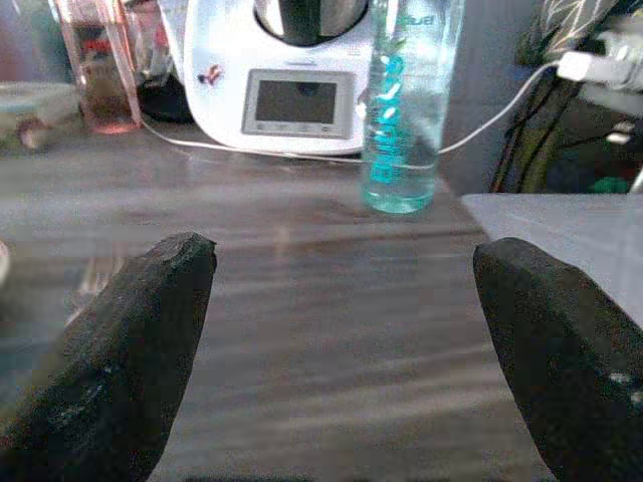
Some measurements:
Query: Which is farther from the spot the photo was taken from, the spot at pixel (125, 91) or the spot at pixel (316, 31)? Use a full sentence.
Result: Given the spot at pixel (125, 91) and the spot at pixel (316, 31), the farther one from the lens is the spot at pixel (125, 91).
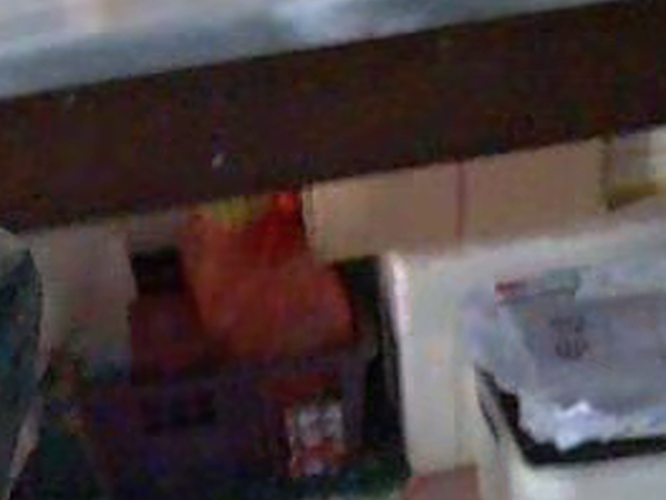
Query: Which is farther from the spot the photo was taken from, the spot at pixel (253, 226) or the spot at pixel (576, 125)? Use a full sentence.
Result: Given the spot at pixel (253, 226) and the spot at pixel (576, 125), the farther one from the lens is the spot at pixel (253, 226).
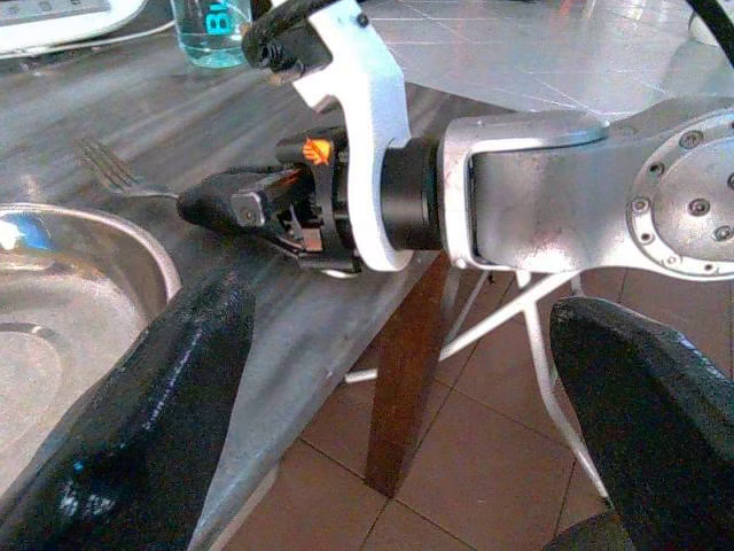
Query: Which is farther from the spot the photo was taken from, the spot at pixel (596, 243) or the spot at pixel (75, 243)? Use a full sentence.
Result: Given the spot at pixel (596, 243) and the spot at pixel (75, 243), the farther one from the lens is the spot at pixel (75, 243).
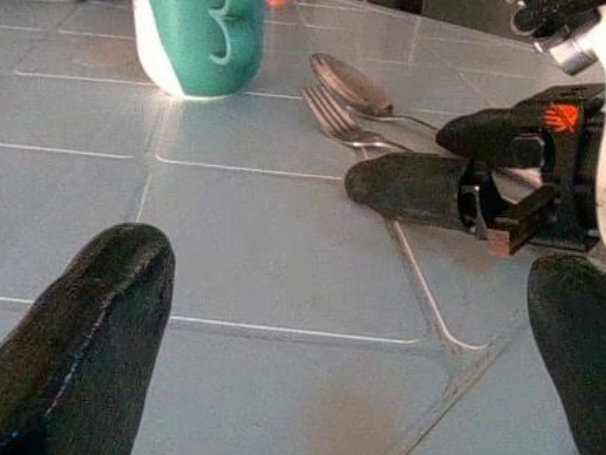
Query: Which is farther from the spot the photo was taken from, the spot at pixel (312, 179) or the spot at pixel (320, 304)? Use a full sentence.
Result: Given the spot at pixel (312, 179) and the spot at pixel (320, 304), the farther one from the lens is the spot at pixel (312, 179).
